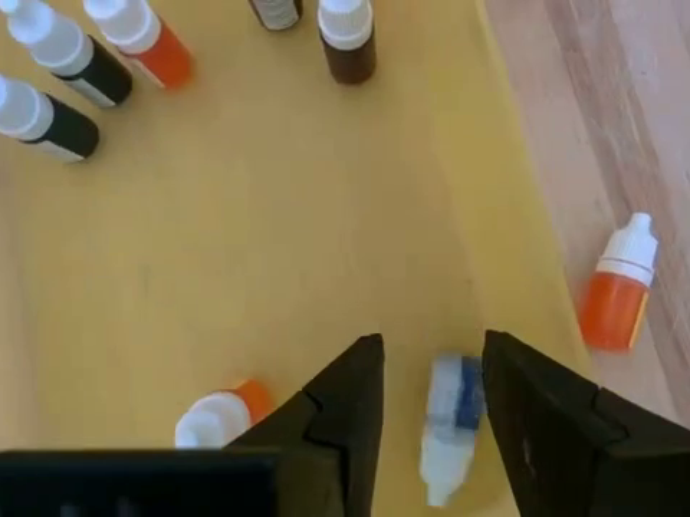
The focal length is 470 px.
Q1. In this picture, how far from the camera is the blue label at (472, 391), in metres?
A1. Approximately 0.141 metres.

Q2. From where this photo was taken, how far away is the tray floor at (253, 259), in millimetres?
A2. I'd estimate 171 millimetres.

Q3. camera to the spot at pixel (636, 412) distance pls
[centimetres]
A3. 6.2 centimetres, roughly.

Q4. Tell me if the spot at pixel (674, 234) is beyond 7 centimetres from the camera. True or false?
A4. true

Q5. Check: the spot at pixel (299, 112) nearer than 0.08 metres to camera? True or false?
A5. false

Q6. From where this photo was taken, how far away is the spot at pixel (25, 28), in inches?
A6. It's roughly 5.7 inches from the lens.

